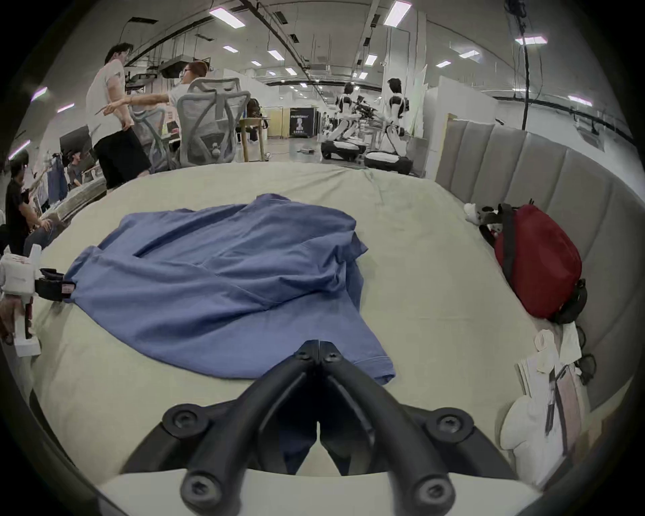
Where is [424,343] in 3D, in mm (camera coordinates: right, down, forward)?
(119, 100, 191)

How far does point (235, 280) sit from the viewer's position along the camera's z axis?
22.5 cm

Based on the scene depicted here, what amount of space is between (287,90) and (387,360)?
8290 mm

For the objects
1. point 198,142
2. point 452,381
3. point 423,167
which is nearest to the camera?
point 452,381

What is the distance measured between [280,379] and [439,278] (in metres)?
0.296

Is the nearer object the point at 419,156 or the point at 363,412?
the point at 363,412

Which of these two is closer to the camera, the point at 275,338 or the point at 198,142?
the point at 275,338

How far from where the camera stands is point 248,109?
147.0 centimetres

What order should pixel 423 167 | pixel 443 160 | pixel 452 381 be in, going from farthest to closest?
pixel 423 167 → pixel 443 160 → pixel 452 381

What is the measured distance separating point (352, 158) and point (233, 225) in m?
3.471

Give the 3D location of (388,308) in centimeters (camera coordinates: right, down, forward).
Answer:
(8.4, 6.4, 23.0)

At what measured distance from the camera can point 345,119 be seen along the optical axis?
283.9cm

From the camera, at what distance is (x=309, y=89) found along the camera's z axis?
5225mm

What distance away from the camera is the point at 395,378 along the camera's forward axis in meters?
0.160

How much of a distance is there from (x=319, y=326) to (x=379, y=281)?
12.0 cm

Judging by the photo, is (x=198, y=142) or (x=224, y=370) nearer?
(x=224, y=370)

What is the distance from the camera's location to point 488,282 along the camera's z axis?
0.897 feet

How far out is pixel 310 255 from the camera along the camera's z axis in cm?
26.4

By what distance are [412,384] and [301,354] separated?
0.147 meters

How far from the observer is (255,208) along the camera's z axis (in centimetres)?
37.4

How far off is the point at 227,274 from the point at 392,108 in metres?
2.852

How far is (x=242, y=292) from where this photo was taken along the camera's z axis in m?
0.213

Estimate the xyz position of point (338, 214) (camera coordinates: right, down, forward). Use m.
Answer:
(0.028, -0.078, 0.335)
